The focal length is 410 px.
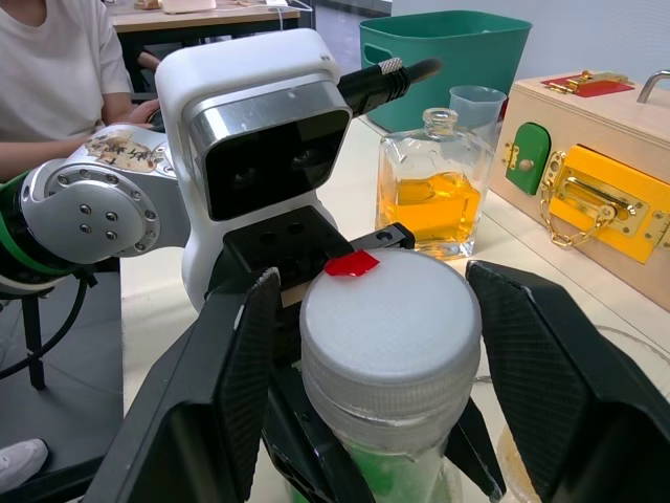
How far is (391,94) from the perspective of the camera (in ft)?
0.454

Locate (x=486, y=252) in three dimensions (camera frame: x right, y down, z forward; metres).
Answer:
(0.153, 0.004, 0.417)

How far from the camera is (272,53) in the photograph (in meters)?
0.102

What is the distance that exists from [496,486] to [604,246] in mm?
357

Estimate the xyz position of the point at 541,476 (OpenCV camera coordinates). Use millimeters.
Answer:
(35, 39, 69)

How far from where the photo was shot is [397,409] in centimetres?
8.2

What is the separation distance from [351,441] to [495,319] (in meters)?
0.043

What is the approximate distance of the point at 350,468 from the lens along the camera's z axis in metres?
0.098

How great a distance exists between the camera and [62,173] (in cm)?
18.6

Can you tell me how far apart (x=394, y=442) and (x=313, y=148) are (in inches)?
3.15

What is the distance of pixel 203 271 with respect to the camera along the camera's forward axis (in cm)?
14.7

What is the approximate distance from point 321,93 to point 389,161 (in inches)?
10.03

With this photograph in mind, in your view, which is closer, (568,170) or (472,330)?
(472,330)

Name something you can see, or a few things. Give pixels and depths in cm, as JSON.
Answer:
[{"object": "white cap", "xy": [391, 312], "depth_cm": 9.1}]

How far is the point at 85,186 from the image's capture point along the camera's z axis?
7.35 inches

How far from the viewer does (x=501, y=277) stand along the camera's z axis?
8.6cm

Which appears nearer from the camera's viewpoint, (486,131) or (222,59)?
(222,59)

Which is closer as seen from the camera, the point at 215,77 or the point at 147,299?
the point at 215,77
